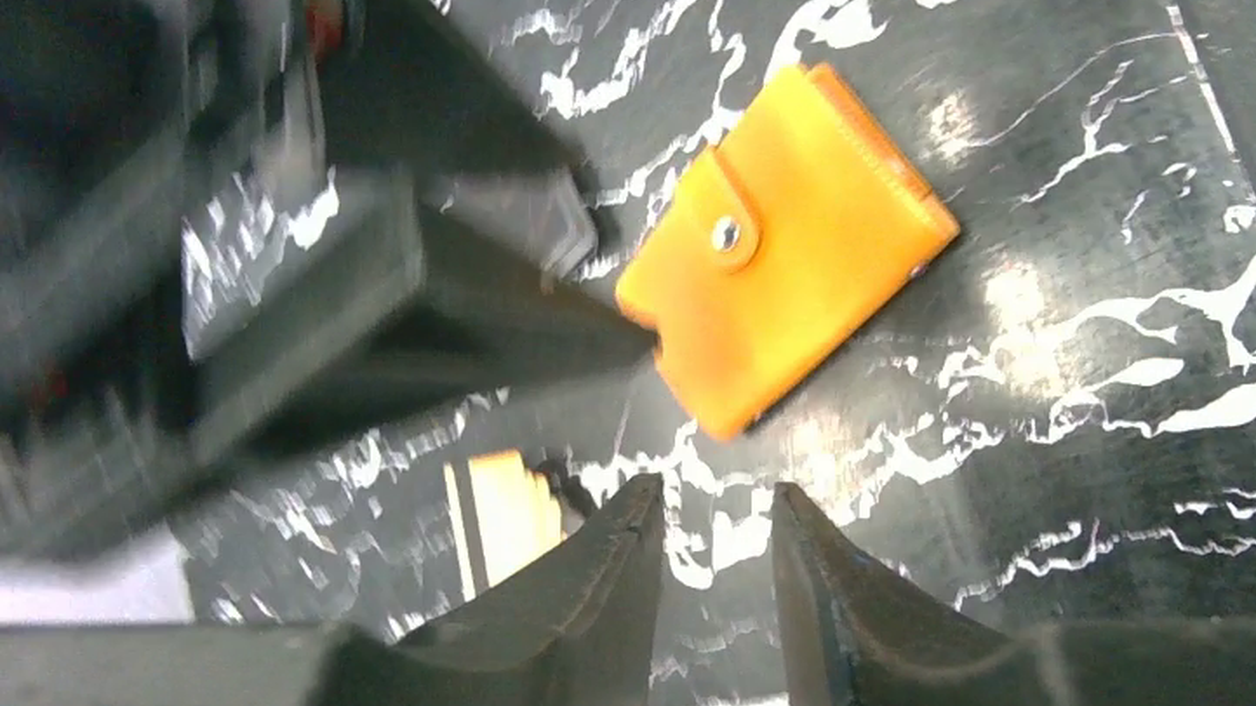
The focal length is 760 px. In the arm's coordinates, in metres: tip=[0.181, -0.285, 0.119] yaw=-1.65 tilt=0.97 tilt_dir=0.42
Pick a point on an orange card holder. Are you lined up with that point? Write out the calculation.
Orange card holder: pixel (806, 219)
Spot straight below the gripper: (910, 442)
Offset right in the picture ≈ -0.029 m
Offset up in the picture ≈ 0.069 m
Picture right, in the arm's axes = (cos(yaw), sin(yaw)) = (cos(-1.65), sin(-1.65)) = (-0.079, -0.997)
Picture up, in the arm's axes = (-sin(yaw), cos(yaw)) = (0.997, -0.079)
Move = offset right · picture right + offset up · picture up = -0.029 · (-0.079, -0.997) + 0.069 · (0.997, -0.079) = (0.071, 0.023) m
New position = tip + move = (0.181, -0.285) + (0.071, 0.023) = (0.252, -0.262) m
Distance to move = √(0.071² + 0.023²) = 0.075 m
Lined up (within 0.02 m)? 0.075 ≥ 0.02, so no
